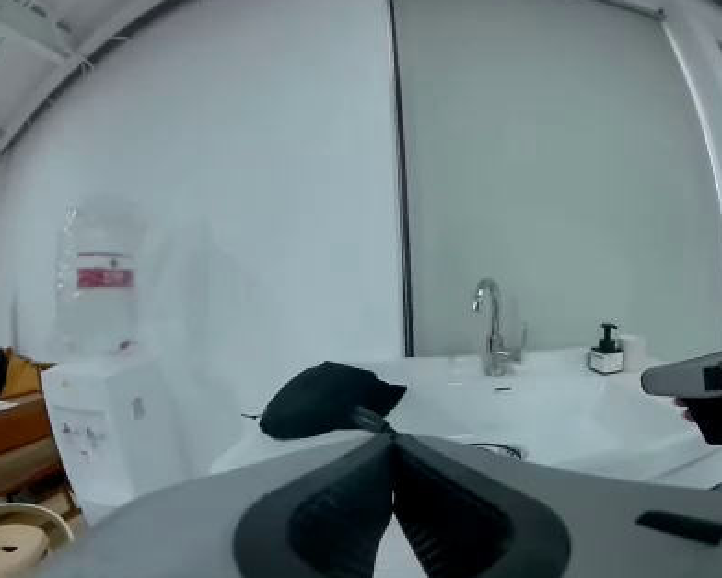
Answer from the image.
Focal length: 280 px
Q1. How far away does the spot at (297, 85) sit from the point where this was shot?
A1. 89.0 centimetres

Q2. Find the depth of the spot at (229, 376).
A2. 90.2 centimetres

Q3. I want to know how far the spot at (599, 155) is from the camera.
A3. 79.0 centimetres

Q4. how much behind the spot at (494, 315) is the spot at (411, 231)
A4. 26.4 centimetres

Q5. the spot at (424, 420) or the spot at (378, 295) nearer to camera
A5. the spot at (424, 420)

Q6. How far is the spot at (599, 155) from the spot at (378, 295)?
A6. 101.3 centimetres

Q7. The spot at (411, 231) to the spot at (229, 376), how far?
A7. 80.8 centimetres

